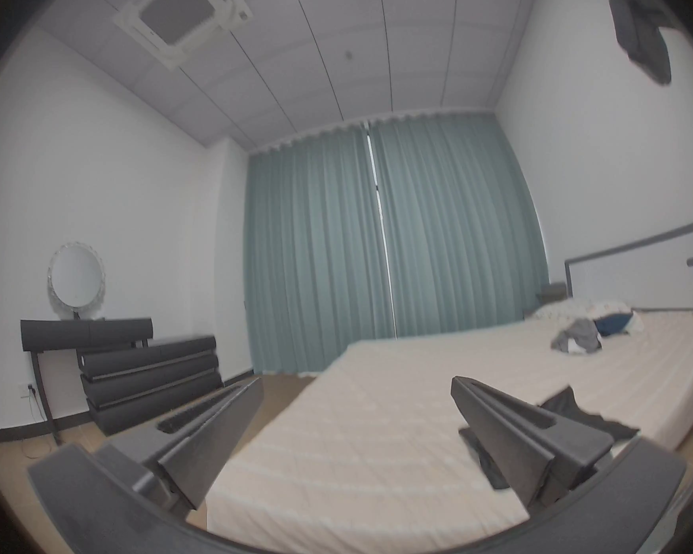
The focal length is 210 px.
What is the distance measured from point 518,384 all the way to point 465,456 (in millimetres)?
386

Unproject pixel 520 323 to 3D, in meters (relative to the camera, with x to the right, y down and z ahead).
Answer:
(1.357, 0.360, 1.264)

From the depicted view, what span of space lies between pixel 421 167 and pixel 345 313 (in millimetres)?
1712

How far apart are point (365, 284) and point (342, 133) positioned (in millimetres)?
1861

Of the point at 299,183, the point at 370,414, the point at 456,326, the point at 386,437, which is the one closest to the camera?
the point at 386,437

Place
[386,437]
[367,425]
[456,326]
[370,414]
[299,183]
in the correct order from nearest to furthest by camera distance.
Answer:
1. [386,437]
2. [367,425]
3. [370,414]
4. [456,326]
5. [299,183]

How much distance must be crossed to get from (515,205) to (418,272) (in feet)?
4.280

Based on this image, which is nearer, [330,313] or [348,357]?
[348,357]

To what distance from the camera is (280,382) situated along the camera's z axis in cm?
183.7

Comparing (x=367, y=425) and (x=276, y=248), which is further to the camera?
(x=276, y=248)

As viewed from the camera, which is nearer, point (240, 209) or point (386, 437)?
point (386, 437)

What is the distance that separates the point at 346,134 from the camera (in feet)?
7.195

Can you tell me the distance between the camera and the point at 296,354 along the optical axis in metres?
1.995

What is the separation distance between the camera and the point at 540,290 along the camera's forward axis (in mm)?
1571

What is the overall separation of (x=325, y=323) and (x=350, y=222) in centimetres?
103.1

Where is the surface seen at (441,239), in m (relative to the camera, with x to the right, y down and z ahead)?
(0.888, -0.358, 1.808)

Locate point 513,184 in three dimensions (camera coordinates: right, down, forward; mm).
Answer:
(1786, -1016, 1690)

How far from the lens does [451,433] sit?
356 millimetres

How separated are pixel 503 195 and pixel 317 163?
2078 millimetres

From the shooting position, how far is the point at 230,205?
2128 millimetres

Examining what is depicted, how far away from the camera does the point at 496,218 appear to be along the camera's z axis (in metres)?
1.699

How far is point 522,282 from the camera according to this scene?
1619mm

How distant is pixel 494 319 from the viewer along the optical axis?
1601 millimetres
